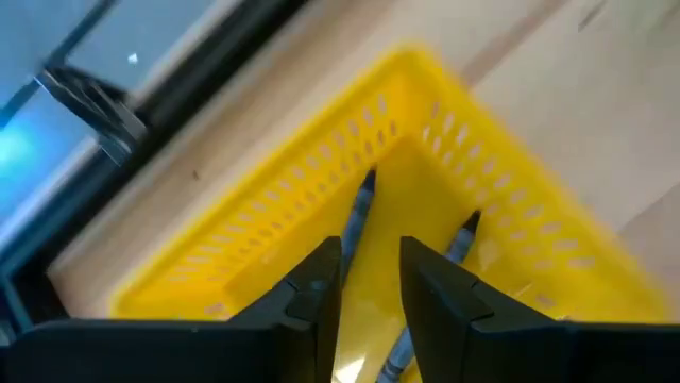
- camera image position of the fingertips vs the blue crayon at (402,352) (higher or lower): higher
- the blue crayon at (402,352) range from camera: 0.152 m
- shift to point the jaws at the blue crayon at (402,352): 0.016 m to the right; 0.062 m down
